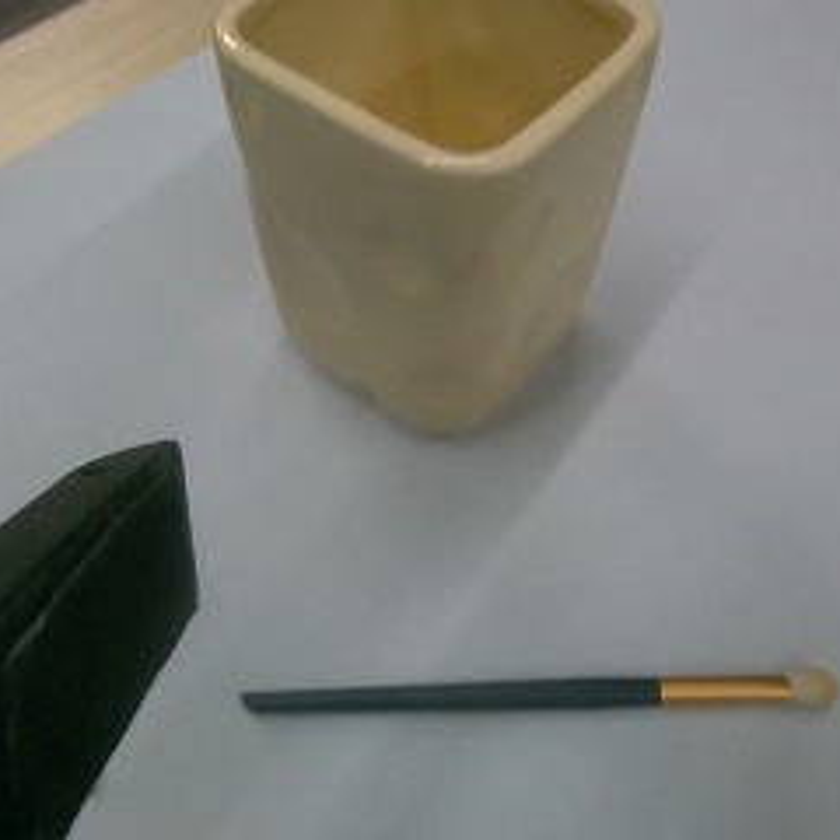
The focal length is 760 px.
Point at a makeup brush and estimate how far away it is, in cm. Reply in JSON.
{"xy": [806, 687], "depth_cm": 20.1}
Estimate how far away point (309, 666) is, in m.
0.20
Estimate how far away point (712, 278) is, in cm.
27.7
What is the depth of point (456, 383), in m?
0.20
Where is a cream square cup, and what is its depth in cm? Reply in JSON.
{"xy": [435, 113], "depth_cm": 23.2}
